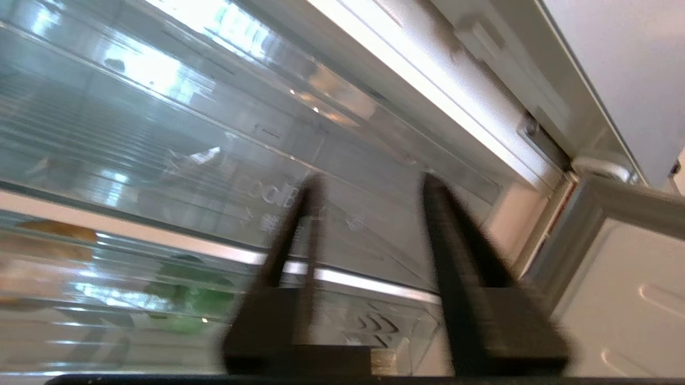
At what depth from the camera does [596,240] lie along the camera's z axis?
0.834 ft

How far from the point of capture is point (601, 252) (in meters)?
0.250

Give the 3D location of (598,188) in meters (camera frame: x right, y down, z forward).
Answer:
(0.197, -0.005, 0.260)

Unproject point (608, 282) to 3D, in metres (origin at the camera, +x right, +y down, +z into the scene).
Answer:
(0.191, 0.062, 0.242)

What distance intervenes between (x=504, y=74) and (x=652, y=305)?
0.591 ft

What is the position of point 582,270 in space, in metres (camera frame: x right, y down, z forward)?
(0.182, 0.057, 0.256)

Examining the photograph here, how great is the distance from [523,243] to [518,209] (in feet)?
0.101

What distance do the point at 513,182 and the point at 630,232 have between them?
99 millimetres

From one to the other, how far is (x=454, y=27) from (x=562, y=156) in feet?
0.606

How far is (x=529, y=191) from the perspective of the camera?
1.036 feet

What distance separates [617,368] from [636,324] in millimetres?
32

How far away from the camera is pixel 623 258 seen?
23.8 centimetres

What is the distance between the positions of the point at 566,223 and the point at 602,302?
0.202ft

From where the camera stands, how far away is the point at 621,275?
23.7 centimetres

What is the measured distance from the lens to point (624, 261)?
0.237 metres

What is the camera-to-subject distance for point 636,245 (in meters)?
0.235

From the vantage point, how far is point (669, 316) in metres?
0.212

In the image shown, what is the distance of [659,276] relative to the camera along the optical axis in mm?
221
